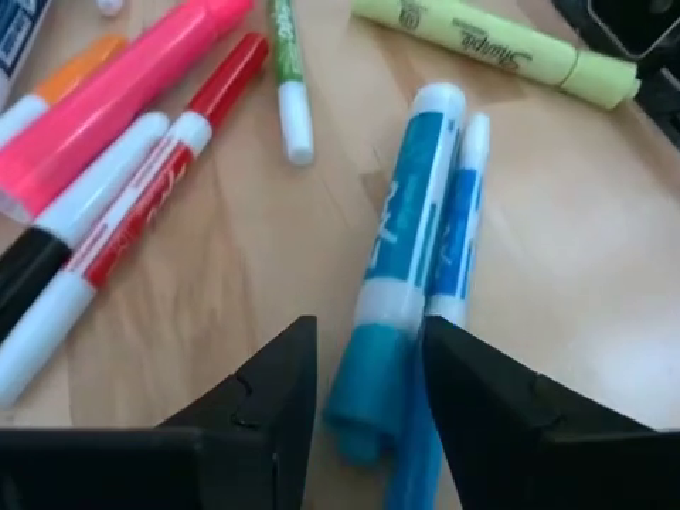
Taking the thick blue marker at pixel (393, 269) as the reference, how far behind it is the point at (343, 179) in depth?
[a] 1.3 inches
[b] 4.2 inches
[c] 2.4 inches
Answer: a
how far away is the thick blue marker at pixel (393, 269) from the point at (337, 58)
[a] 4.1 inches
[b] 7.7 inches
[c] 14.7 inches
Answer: a
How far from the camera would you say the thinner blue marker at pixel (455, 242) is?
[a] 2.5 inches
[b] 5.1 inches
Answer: b
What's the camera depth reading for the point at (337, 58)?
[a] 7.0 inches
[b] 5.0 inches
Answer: a
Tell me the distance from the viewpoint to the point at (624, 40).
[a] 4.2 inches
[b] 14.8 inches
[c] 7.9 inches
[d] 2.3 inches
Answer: c
